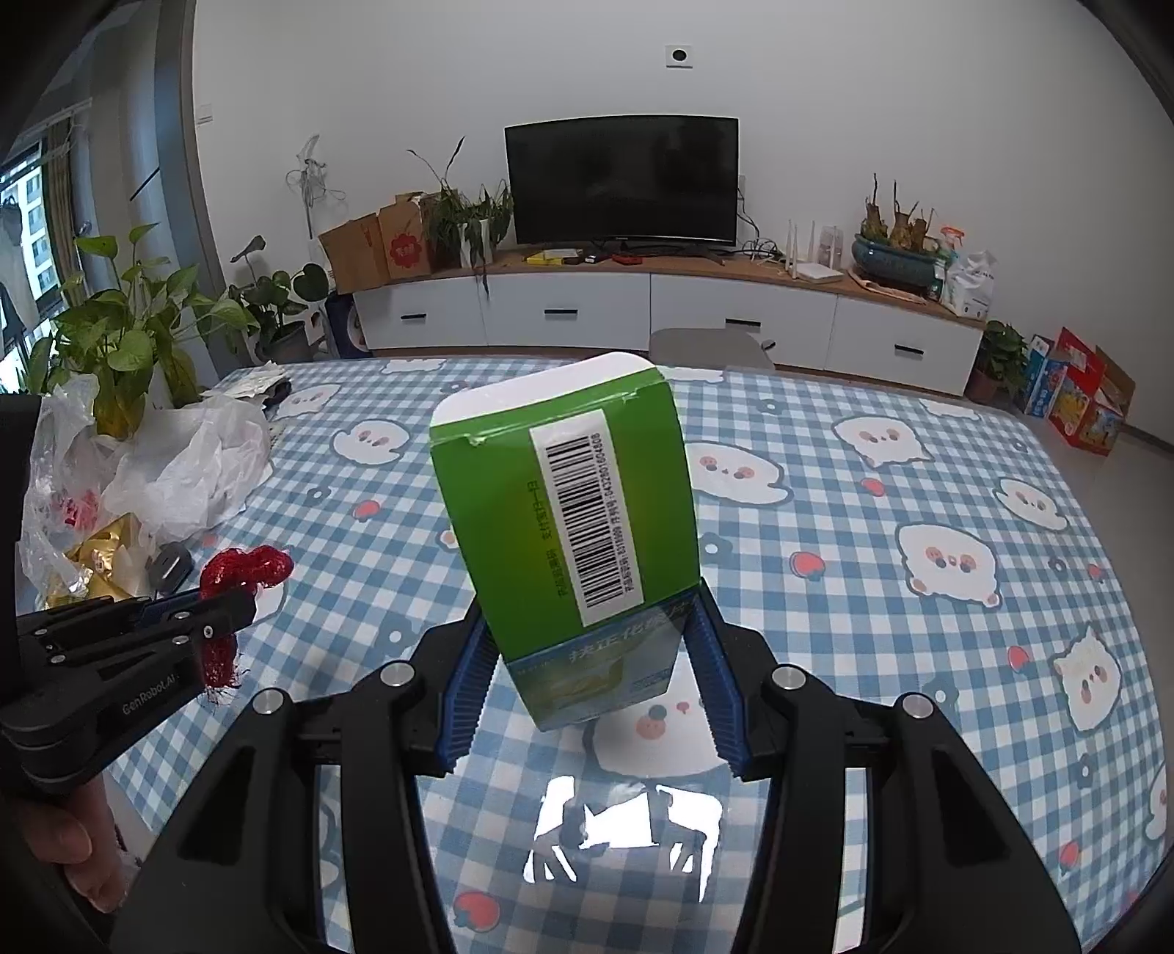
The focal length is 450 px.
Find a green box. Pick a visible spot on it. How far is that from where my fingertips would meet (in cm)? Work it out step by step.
Where the fingertips would meet: pixel (602, 602), depth ≈ 12.9 cm
Green box: pixel (560, 468), depth ≈ 8.0 cm
Forward = object depth - fingertip depth = 8.0 - 12.9 = -4.9 cm
Right of the fingertips ≈ -0.8 cm
Down from the fingertips ≈ -3.8 cm
Total distance = √(forward² + right² + down²) = √((-4.9)² + (-0.8)² + (-3.8)²) = 6.3 cm
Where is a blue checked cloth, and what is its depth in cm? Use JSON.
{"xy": [870, 531], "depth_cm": 29.9}
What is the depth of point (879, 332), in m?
1.168
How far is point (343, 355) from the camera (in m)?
1.644
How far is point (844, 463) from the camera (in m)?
0.361
